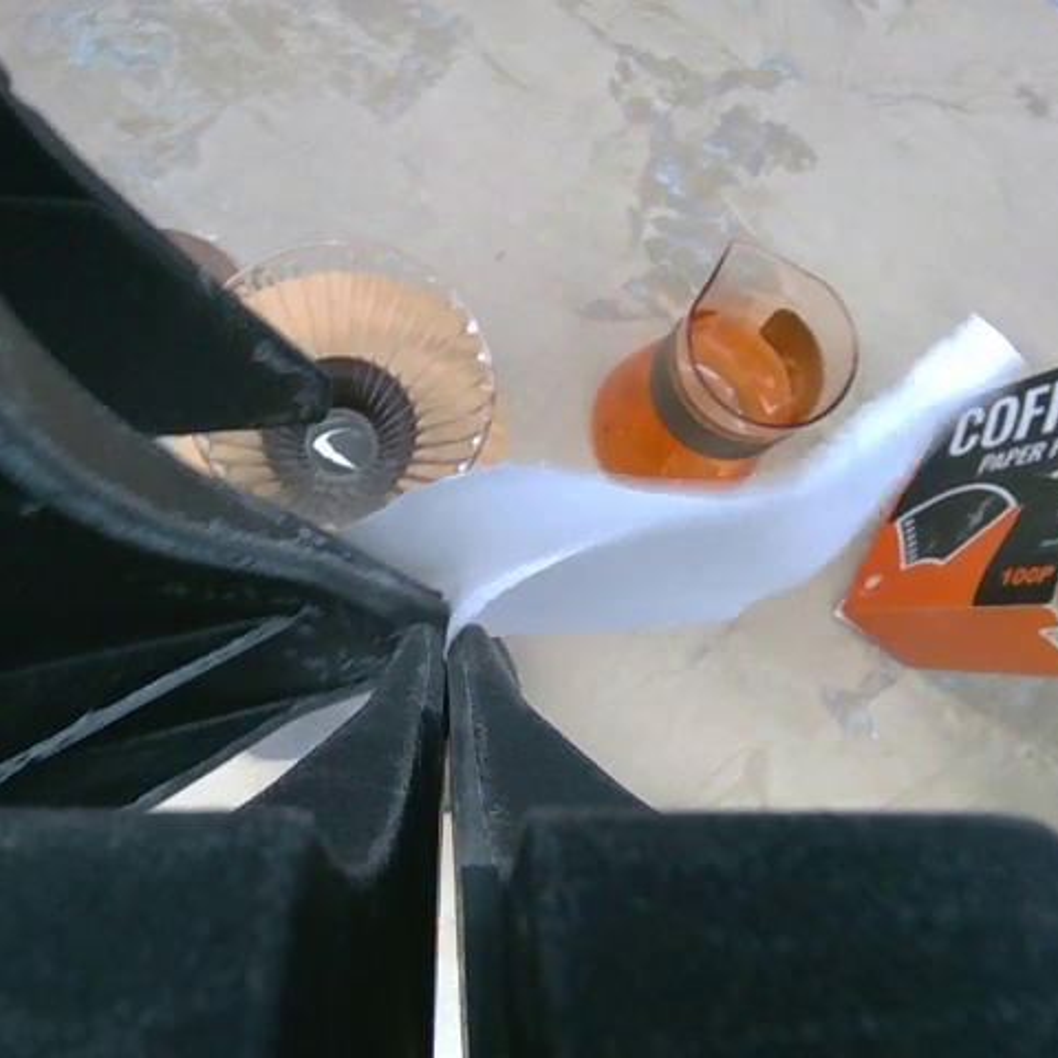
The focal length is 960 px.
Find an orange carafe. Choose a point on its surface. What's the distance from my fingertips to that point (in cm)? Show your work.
Where the fingertips would meet: pixel (446, 642), depth ≈ 15.0 cm
Orange carafe: pixel (746, 373), depth ≈ 43.0 cm
Ahead = object depth - fingertip depth = 43.0 - 15.0 = 28.0 cm
Right of the fingertips ≈ 13.2 cm
Down from the fingertips ≈ -9.2 cm
Straight-line distance = sqrt(ahead^2 + right^2 + down^2) = sqrt(28.0^2 + 13.2^2 + (-9.2)^2) = 32.3 cm
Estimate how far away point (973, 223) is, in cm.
55.1
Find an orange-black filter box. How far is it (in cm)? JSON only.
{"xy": [973, 600], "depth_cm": 40.7}
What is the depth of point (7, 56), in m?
0.51
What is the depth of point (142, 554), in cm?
11.1
